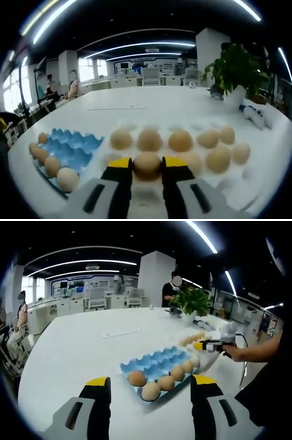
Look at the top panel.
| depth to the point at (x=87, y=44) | 2763 millimetres |
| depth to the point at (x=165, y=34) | 2948 millimetres |
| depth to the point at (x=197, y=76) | 2227 millimetres |
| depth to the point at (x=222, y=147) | 106 millimetres |
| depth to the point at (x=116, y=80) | 2461 millimetres |
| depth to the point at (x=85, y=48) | 3081 millimetres |
